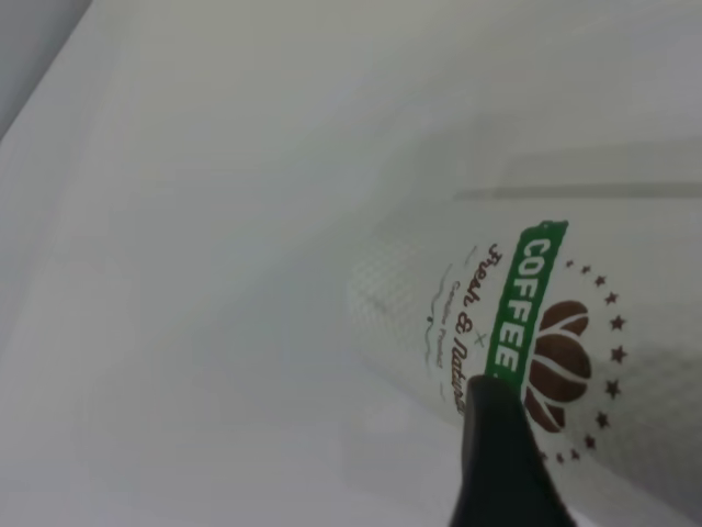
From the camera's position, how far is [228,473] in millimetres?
346

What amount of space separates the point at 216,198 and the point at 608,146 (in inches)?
7.41

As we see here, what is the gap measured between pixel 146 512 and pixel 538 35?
0.337 m

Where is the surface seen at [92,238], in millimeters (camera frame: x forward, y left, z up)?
(404, 158, 20)

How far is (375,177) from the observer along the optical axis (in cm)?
26.4

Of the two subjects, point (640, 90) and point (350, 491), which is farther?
point (350, 491)

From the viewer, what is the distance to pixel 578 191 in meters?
0.214

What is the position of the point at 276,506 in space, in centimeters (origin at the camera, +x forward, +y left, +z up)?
(32.5, 3.9, -11.3)

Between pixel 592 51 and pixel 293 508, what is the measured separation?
0.234 metres

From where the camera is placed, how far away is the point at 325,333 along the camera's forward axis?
29.1 cm

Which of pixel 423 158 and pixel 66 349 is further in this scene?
pixel 66 349

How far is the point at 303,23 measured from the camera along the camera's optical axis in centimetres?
27.9

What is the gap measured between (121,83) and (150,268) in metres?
0.101

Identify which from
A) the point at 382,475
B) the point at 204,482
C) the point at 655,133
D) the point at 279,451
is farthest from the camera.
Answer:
the point at 204,482

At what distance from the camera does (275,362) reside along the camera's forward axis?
314 mm

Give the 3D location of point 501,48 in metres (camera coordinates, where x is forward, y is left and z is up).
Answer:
(0.225, -0.048, 0.074)

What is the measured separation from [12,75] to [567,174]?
35.1 centimetres

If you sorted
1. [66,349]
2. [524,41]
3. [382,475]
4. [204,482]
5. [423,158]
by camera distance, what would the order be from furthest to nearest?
1. [66,349]
2. [204,482]
3. [382,475]
4. [423,158]
5. [524,41]

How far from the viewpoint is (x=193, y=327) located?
13.81 inches

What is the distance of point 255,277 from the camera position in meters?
0.316

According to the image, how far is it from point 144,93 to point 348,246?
156 mm

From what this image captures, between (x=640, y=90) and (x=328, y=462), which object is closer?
(x=640, y=90)

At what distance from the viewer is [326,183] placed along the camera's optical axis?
28.1 cm
